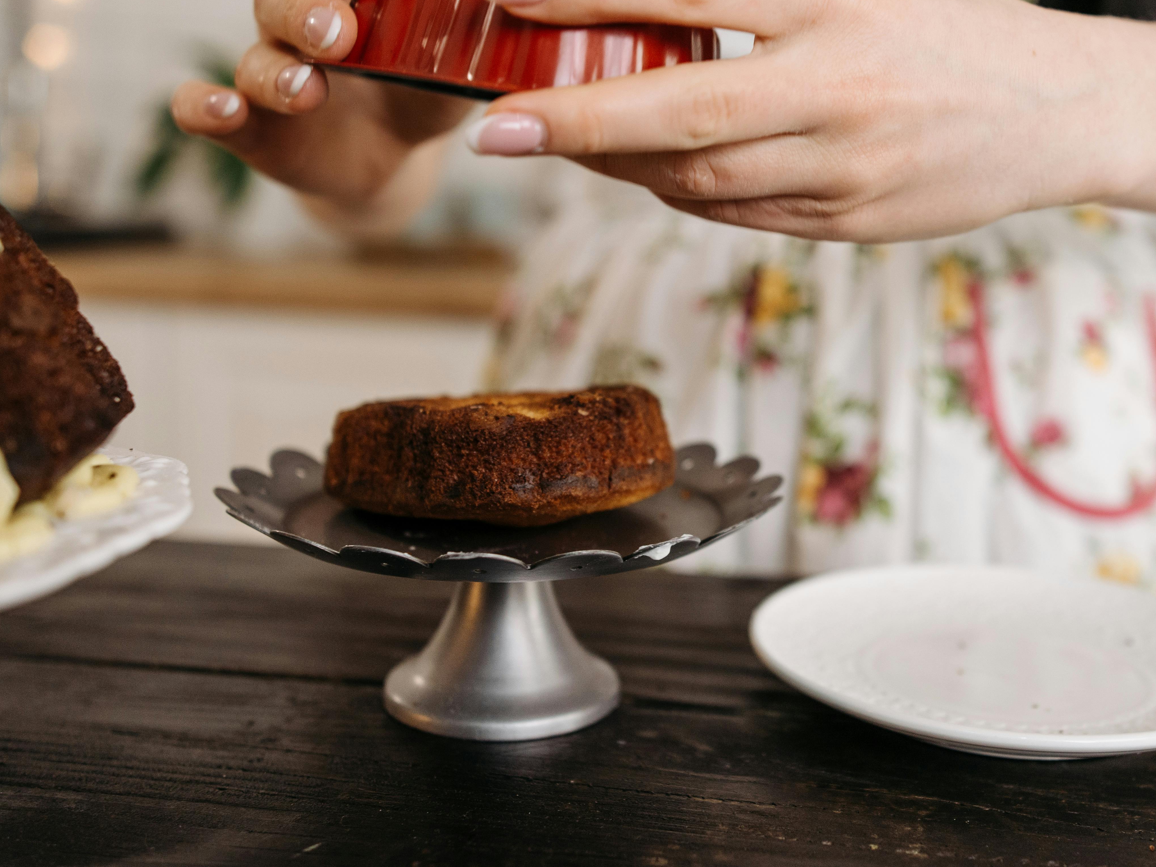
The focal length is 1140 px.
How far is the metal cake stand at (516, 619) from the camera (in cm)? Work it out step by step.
Opposite edges: (219, 499), (782, 495)
Physical size ~ 25.4 cm
Size in the image = sqrt((782 - 219)**2 + (499 - 495)**2) = 563 px
Distance from the camera = focal length * physical size / size in the image = 1140 * 25.4 / 563 = 51.4 cm
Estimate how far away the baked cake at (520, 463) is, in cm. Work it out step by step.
Opposite edges: (325, 470), (672, 450)
Physical size ~ 15.5 cm
Size in the image = sqrt((672 - 325)**2 + (470 - 450)**2) = 348 px
Distance from the camera = focal length * physical size / size in the image = 1140 * 15.5 / 348 = 50.8 cm
